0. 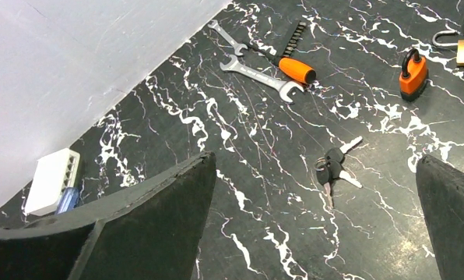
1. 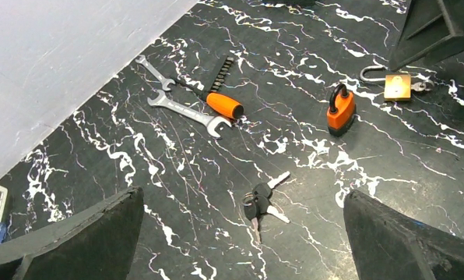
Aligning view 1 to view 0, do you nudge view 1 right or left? right
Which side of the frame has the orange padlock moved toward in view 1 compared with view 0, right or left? left
